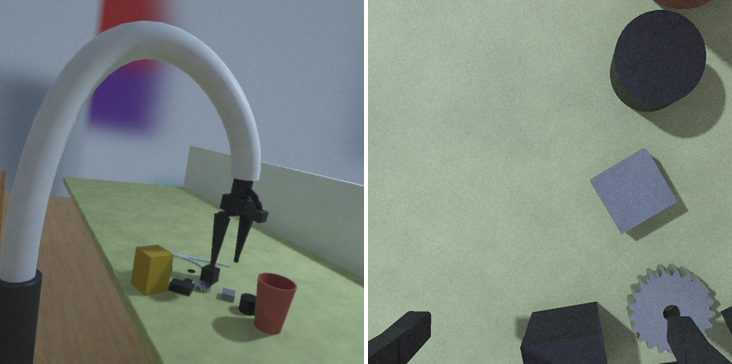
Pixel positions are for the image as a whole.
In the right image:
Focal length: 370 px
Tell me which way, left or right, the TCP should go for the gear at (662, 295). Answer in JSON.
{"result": "right"}
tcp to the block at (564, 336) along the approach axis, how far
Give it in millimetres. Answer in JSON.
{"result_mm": 21}
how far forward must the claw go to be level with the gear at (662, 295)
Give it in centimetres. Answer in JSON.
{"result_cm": 3.8}
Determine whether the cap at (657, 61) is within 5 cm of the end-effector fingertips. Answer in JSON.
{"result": false}
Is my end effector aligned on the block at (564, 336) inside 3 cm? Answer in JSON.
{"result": true}
